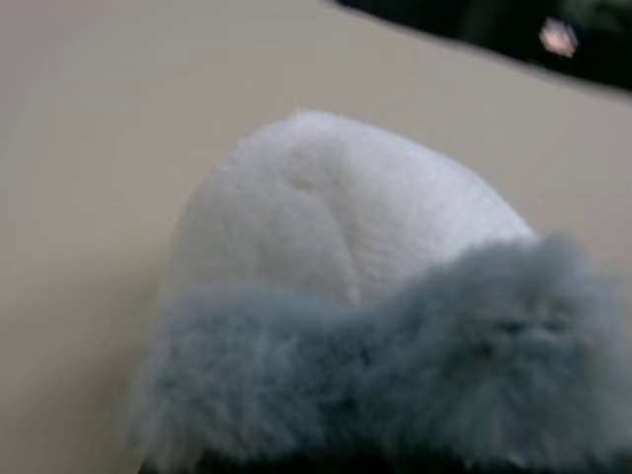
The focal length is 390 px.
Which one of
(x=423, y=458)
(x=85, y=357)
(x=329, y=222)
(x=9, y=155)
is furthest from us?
(x=9, y=155)

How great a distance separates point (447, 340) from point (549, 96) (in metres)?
0.416

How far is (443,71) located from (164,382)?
15.83 inches

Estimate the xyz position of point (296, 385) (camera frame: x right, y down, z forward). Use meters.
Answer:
(-0.003, 0.024, 0.062)

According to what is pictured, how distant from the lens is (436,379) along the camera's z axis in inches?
2.38

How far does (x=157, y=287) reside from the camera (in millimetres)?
164

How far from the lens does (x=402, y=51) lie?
40.5cm

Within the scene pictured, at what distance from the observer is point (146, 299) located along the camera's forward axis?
0.521ft

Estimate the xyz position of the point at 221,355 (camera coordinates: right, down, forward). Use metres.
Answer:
(-0.016, 0.019, 0.065)

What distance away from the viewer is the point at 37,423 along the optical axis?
0.403 feet

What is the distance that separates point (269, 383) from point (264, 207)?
0.121 feet

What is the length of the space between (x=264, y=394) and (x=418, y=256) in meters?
0.036

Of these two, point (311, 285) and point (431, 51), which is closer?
point (311, 285)

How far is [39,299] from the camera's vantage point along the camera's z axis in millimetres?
151

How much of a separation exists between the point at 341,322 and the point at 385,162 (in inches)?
1.37

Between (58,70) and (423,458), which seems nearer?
(423,458)

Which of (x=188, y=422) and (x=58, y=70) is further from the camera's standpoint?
(x=58, y=70)

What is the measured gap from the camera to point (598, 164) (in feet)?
0.974

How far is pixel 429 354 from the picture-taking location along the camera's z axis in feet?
0.204

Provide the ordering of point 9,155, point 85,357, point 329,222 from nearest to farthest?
point 329,222
point 85,357
point 9,155

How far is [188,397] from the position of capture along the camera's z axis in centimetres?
6.4

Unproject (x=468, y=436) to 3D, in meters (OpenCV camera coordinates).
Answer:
(0.023, 0.029, 0.056)
